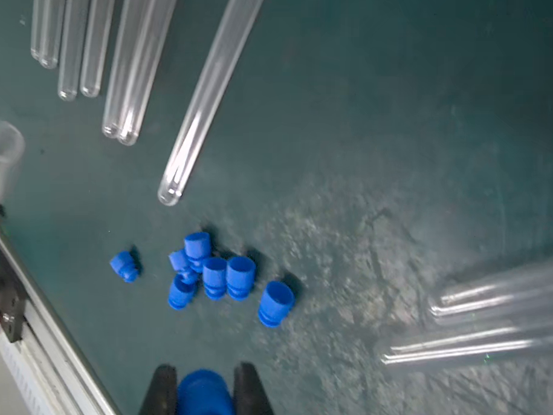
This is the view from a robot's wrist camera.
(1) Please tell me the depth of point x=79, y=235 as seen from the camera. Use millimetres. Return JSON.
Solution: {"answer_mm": 350}
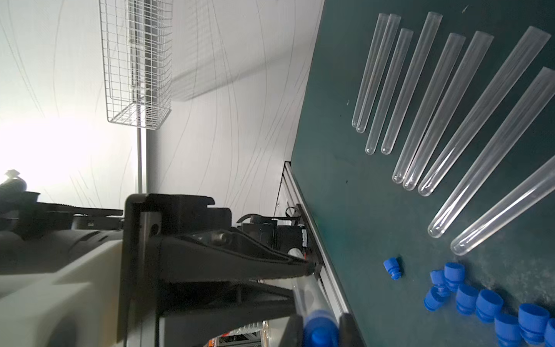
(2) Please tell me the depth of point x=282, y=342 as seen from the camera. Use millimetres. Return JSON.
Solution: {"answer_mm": 75}
